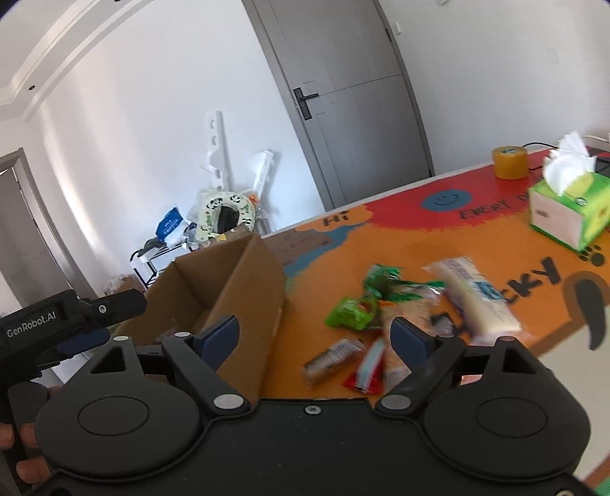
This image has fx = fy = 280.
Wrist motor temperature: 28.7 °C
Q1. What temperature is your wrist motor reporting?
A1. My wrist motor is reporting 28.7 °C.

Q2. Need depth of the point at (359, 255) from the camera. (Unit: inches)
A2. 17.0 in

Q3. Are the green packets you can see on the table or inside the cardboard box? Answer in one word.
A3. Table

Q4. Looking at this photo, what's the depth of the table mat at (400, 244)? (Unit: inches)
A4. 16.3 in

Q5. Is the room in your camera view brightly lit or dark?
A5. The room is brightly lit.

Q6. Give an estimate of the distance between the yellow tape roll at (509, 162) and the table mat at (400, 244). (Unit: inches)
A6. 12.0 in

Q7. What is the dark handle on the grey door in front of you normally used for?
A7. It is used for opening and closing the door.

Q8. What is the range offset of the yellow tape roll at (509, 162) behind the brown roll at (331, 359)? (Unit: inches)
A8. 7.5 in

